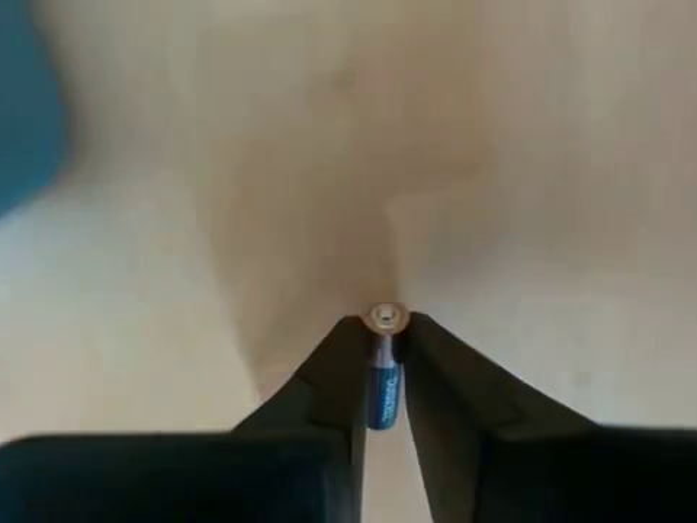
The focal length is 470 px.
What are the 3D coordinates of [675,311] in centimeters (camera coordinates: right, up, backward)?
(8.5, -1.3, -12.4)

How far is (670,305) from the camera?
124 millimetres

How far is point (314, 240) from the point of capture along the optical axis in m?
0.124

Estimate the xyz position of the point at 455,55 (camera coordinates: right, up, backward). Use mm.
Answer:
(24, 47, -108)

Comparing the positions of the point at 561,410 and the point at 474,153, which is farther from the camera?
the point at 474,153

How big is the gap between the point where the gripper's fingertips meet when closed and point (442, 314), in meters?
0.027

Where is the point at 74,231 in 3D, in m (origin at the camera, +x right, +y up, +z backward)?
(-0.075, 0.008, -0.127)

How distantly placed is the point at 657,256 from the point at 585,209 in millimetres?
22

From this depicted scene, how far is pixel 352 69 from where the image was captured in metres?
0.110

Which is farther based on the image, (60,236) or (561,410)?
(60,236)

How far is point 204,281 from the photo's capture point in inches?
5.12

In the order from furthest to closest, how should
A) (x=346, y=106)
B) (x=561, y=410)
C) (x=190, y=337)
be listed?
1. (x=190, y=337)
2. (x=346, y=106)
3. (x=561, y=410)

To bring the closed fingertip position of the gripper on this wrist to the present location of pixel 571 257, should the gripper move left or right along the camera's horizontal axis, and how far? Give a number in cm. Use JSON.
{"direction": "right", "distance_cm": 4.9}

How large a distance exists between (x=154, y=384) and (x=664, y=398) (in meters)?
0.146

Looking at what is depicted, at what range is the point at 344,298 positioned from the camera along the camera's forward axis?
0.129 m

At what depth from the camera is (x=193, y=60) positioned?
11.1 centimetres

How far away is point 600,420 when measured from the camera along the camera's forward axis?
13.6 centimetres

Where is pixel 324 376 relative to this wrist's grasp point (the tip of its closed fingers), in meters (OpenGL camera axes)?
(-0.011, 0.001, 0.036)

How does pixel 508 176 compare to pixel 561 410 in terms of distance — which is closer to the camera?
pixel 561 410

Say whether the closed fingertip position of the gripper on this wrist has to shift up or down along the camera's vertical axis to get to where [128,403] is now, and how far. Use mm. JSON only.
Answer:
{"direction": "down", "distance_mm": 26}

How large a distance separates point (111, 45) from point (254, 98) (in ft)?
0.120

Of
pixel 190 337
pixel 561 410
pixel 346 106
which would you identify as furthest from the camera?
pixel 190 337

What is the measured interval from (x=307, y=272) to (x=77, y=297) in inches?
2.66

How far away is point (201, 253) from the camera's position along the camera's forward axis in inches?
5.02

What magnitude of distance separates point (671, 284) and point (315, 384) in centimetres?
10.2

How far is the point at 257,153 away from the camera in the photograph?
0.118m

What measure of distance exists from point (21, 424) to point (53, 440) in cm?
14.8
